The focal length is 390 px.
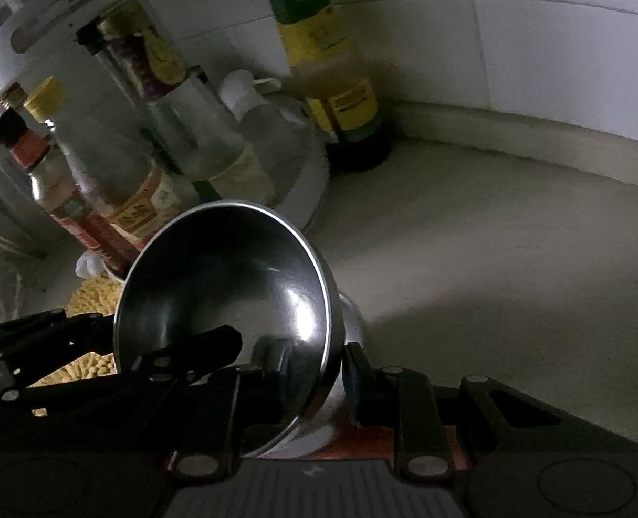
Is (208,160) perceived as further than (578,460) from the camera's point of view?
Yes

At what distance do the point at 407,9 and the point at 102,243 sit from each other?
37.3 cm

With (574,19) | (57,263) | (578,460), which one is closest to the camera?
(578,460)

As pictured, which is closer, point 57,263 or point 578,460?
point 578,460

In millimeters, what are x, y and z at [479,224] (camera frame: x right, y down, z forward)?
(147, -31, 337)

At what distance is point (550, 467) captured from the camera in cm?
5.0

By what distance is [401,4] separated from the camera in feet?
1.025

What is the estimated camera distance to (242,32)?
444 millimetres

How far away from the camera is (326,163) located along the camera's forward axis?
416mm

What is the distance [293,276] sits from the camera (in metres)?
0.168

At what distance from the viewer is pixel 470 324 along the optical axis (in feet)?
0.939

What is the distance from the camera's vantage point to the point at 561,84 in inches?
11.34

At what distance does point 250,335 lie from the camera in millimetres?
176

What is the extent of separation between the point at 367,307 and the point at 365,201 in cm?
12.5

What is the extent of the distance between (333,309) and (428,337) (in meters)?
0.186

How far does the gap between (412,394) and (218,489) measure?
51 mm

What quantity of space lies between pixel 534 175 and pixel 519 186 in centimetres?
2.4

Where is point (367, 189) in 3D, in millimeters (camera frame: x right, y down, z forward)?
(52, -74, 412)

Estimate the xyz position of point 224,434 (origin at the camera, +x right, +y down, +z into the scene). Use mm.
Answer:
(-17, 33, 66)

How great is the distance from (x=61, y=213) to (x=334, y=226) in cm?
27.1

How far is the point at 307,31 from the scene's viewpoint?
1.011ft

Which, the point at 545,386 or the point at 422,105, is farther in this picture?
the point at 422,105

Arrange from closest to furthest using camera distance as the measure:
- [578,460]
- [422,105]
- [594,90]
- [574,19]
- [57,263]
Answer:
[578,460], [574,19], [594,90], [422,105], [57,263]
